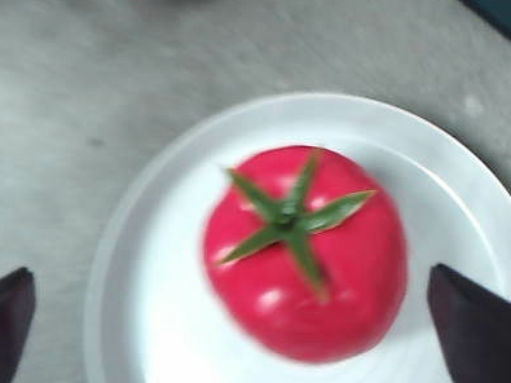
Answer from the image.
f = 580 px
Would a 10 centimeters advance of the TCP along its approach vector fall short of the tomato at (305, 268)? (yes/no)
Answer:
no
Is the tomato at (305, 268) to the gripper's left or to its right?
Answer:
right
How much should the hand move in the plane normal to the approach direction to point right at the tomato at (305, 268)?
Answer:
right by 2.4 centimeters, down by 3.5 centimeters
